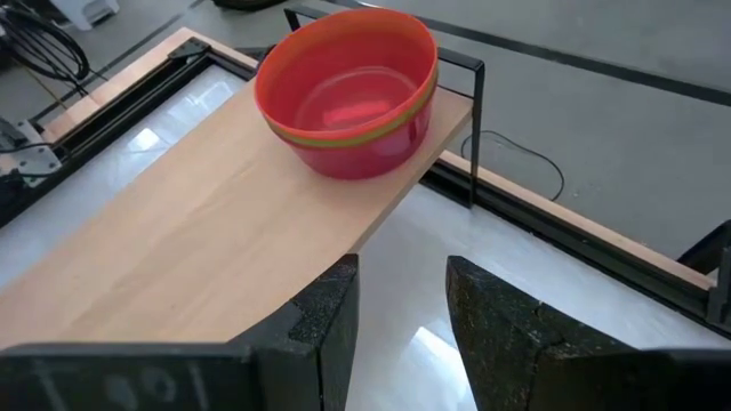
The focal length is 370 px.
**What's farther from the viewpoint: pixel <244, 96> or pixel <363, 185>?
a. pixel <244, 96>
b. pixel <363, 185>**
a.

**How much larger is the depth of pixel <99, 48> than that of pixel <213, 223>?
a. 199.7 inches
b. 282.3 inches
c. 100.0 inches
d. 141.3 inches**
c.

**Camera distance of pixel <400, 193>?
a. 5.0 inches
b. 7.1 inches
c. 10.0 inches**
c.

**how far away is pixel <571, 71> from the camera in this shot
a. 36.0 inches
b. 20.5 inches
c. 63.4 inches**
c.

